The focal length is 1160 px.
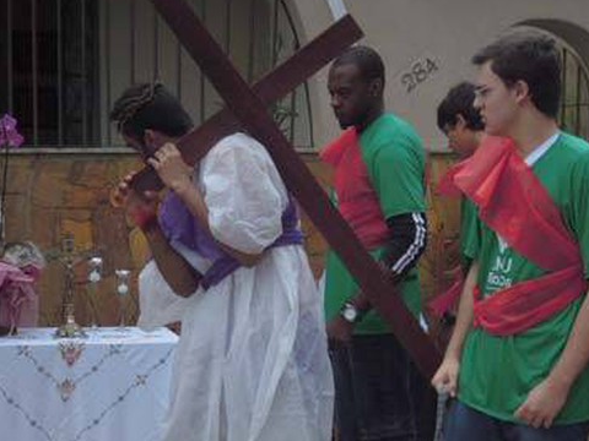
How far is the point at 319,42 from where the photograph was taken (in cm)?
305

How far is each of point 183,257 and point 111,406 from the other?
1.55 m

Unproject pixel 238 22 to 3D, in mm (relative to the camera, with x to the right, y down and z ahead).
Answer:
(-370, -1314, 7683)

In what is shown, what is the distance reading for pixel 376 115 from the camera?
3.81 metres

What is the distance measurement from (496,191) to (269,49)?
4.55 meters

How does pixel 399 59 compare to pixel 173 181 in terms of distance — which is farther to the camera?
pixel 399 59

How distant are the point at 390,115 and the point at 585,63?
12.3 ft

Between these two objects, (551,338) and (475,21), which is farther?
(475,21)

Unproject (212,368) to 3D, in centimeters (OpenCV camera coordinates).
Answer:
(-22, 39, 309)

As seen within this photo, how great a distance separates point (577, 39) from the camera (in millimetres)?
7118

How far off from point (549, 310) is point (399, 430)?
4.10 feet

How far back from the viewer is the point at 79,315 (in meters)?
5.81

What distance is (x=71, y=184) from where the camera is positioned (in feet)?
19.8

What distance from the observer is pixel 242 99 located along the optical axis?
2984 millimetres

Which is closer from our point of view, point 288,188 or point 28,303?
point 288,188

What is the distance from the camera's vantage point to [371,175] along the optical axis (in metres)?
3.74

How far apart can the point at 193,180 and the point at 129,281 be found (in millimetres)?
2929

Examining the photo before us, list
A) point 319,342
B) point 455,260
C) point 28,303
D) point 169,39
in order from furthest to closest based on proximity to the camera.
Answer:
point 169,39 → point 455,260 → point 28,303 → point 319,342

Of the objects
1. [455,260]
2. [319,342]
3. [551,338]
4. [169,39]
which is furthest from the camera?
[169,39]

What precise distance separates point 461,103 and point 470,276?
4.46 ft

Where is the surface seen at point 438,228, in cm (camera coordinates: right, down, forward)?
(80, 4, 643)

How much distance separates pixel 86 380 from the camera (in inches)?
177

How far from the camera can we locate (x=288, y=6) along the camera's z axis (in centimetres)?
649
